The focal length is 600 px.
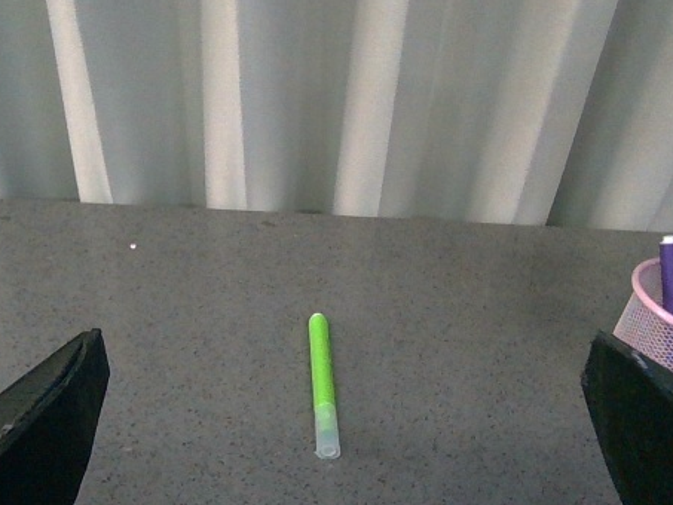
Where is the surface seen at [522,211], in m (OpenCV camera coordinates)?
(0.207, -0.046, 0.682)

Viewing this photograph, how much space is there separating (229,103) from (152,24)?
0.111 meters

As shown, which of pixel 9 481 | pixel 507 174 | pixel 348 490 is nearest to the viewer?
pixel 9 481

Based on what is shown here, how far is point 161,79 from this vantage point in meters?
0.611

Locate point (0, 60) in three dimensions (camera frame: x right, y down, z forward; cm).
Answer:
(-35.4, -20.3, 58.8)

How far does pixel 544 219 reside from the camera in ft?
2.311

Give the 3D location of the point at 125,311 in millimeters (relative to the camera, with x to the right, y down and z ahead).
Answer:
(-184, 51, 506)

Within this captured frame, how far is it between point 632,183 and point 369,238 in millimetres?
297

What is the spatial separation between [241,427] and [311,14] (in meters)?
0.394

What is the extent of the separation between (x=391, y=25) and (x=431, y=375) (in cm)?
31.5

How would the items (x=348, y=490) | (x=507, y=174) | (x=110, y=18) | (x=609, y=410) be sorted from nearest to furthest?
(x=609, y=410) < (x=348, y=490) < (x=110, y=18) < (x=507, y=174)

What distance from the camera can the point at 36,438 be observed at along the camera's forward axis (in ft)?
0.243

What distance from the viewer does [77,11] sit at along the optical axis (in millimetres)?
522

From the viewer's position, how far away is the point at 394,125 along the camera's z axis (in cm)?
61.2

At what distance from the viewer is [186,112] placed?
0.633 meters

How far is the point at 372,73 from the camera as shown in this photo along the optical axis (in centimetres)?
57.9

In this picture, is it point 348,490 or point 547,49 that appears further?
point 547,49

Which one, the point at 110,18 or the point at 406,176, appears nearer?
the point at 110,18

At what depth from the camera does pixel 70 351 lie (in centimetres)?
8.7

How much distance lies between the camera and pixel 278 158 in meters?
0.645

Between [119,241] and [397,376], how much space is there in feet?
1.048

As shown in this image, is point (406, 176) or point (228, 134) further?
point (406, 176)

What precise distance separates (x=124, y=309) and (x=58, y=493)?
451 mm
